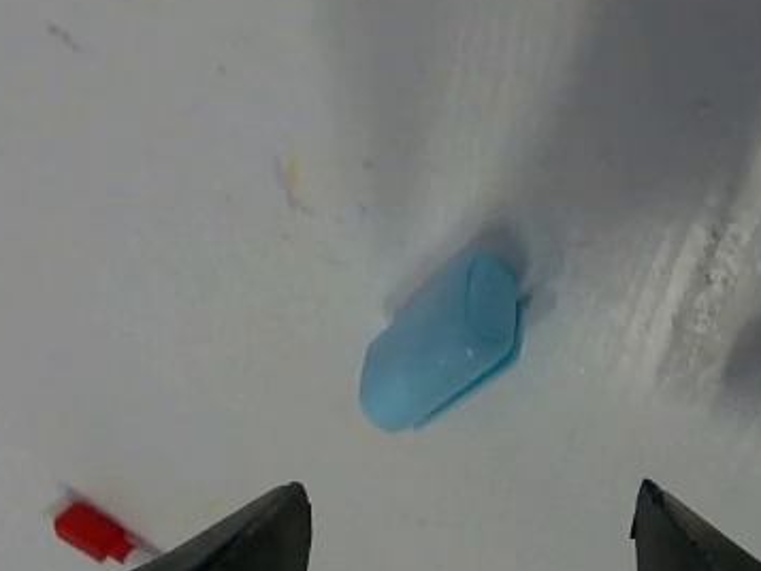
- Tell me the sideways offset of the light blue pen cap relative to the end effector. (in cm)
- Left 0.3 cm.
- How much more forward travel do the fingers need to be level with the light blue pen cap?
(A) 2.7 cm
(B) 4.1 cm
- A
